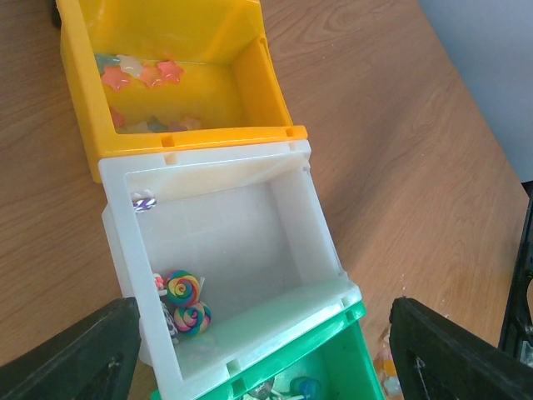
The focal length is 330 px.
Question: Does the ray from the fingers go within 1 inch of the white bin at 236,220? Write 1 for yes and 0 for no.
Answer: 0

Question: Project the fingertip-to-white bin at 236,220 vector onto the approach axis: how long is it?
Answer: 6.8 inches or so.

